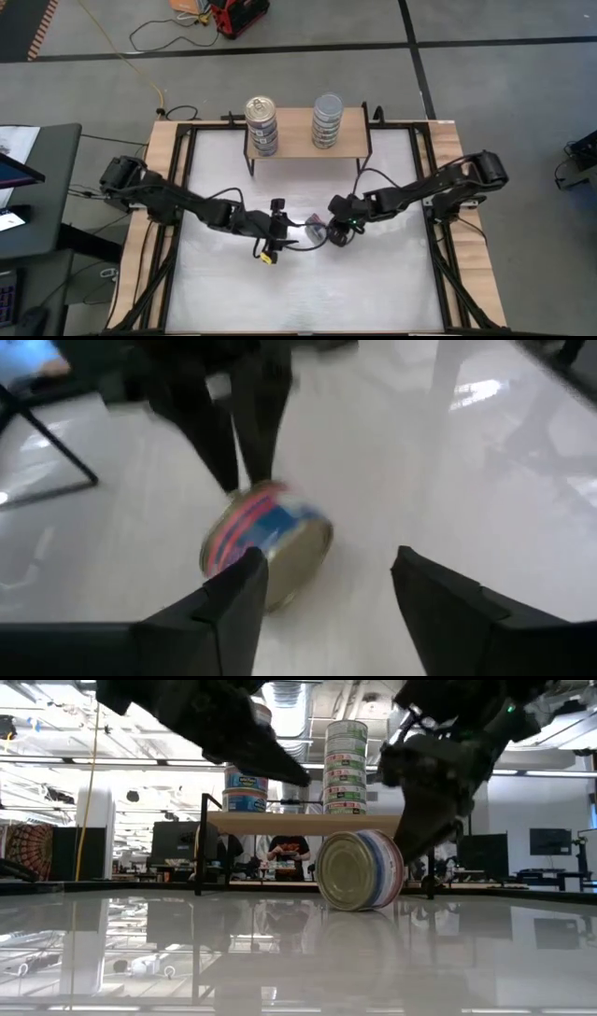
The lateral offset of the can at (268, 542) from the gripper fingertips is 0.03 metres to the left.
